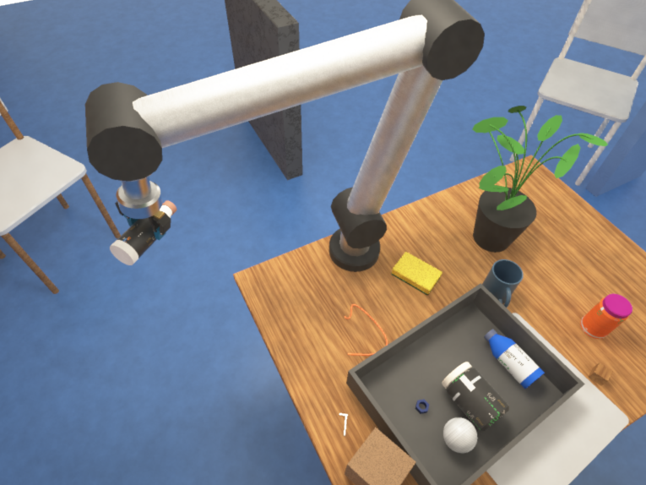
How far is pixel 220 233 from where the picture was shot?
88.75 inches

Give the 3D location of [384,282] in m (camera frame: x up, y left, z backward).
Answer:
(-0.106, -0.162, -1.160)

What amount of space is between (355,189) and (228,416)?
114.0cm

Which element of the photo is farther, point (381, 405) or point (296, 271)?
point (296, 271)

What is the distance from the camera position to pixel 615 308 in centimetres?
98.9

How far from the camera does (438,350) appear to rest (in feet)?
3.422

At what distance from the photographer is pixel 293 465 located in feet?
5.252

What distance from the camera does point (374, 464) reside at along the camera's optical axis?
0.803m

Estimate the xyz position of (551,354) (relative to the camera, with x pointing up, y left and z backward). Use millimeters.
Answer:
(-246, -501, -965)

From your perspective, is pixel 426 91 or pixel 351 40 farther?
pixel 426 91

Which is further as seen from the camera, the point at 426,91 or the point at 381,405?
the point at 381,405

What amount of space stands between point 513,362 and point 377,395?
1.029 ft

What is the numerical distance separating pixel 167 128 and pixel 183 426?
4.458 ft

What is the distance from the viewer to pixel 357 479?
82.2 centimetres

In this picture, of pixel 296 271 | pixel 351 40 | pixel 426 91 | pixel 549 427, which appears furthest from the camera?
pixel 296 271

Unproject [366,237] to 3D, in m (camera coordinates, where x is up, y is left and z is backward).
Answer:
(0.014, -0.108, -1.080)

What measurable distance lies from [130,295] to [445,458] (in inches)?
63.48

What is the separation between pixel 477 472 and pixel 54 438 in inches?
61.60

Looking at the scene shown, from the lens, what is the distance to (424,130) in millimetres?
2791

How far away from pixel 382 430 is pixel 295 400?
19.5 centimetres

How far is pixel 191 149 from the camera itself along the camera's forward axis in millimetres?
2643

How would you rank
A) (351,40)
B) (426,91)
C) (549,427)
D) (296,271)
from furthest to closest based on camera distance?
(296,271)
(549,427)
(426,91)
(351,40)

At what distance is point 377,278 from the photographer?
1168 mm
